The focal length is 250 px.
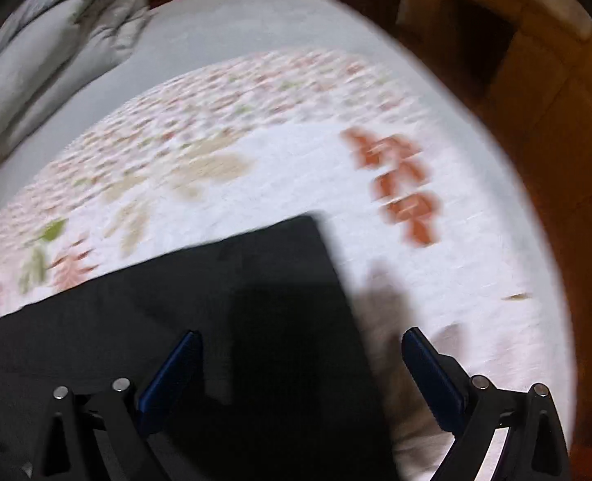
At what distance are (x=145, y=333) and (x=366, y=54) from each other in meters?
0.34

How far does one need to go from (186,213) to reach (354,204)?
103 mm

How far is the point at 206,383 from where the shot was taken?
10.3 cm

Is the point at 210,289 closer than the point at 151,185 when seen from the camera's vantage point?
Yes

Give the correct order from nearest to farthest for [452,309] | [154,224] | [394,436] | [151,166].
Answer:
1. [394,436]
2. [452,309]
3. [154,224]
4. [151,166]

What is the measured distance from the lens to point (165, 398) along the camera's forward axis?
0.07 meters

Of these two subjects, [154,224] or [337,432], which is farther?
[154,224]

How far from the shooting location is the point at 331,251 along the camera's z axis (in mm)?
128

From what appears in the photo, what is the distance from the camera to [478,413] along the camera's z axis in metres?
0.04

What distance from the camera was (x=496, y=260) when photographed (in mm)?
119

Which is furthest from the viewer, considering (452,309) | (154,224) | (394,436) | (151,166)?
(151,166)

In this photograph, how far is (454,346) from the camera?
0.331 ft

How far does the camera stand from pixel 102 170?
186 mm

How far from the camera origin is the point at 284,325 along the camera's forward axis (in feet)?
0.37

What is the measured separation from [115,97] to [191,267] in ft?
1.17

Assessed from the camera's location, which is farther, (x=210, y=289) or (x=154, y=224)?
(x=154, y=224)

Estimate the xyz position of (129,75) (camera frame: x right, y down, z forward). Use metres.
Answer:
(-0.297, -0.303, 0.301)

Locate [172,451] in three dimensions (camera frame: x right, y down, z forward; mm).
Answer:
(-67, 110, 85)

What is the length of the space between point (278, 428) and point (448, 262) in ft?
0.40

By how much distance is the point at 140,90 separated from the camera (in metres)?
0.25

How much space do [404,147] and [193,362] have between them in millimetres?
184

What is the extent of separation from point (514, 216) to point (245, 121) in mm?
216

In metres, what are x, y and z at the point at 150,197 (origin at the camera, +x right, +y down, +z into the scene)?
(-0.105, -0.033, 0.158)
